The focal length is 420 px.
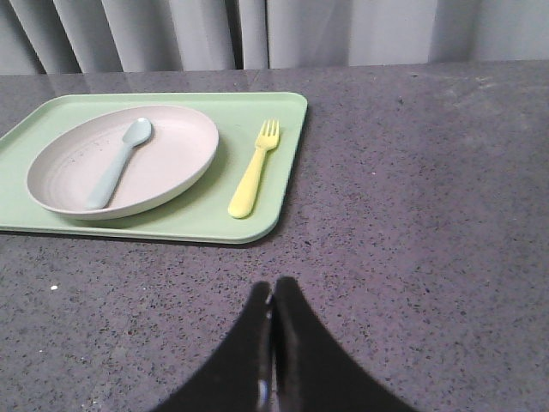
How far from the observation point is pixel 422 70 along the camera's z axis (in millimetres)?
575

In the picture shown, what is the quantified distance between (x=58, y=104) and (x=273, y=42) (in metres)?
0.320

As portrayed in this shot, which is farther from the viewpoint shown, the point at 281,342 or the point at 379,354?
the point at 379,354

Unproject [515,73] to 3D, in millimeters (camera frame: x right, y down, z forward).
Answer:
(311, -156, 542)

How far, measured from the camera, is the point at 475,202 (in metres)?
0.369

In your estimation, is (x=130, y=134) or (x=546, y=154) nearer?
(x=546, y=154)

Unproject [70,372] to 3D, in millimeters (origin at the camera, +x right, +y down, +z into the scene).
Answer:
(-135, 119, 287)

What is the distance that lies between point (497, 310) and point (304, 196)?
18.2cm

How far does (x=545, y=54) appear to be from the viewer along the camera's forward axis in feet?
1.880

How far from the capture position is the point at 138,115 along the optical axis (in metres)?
0.523

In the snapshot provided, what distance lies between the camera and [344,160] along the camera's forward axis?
438 millimetres

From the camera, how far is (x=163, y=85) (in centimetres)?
63.1

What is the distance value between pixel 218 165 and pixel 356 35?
30.8cm

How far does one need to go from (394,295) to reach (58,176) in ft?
1.172

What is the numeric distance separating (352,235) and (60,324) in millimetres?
237

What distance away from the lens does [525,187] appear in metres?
0.376

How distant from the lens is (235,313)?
308 mm

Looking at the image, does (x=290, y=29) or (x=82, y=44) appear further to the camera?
(x=82, y=44)

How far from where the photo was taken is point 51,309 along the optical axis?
330 millimetres

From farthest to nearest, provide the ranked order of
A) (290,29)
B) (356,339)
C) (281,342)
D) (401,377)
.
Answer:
1. (290,29)
2. (356,339)
3. (401,377)
4. (281,342)

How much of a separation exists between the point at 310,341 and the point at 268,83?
0.550m

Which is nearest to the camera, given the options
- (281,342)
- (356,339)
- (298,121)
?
(281,342)

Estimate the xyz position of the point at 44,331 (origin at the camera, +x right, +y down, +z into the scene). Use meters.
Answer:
(-0.168, 0.100, 0.314)
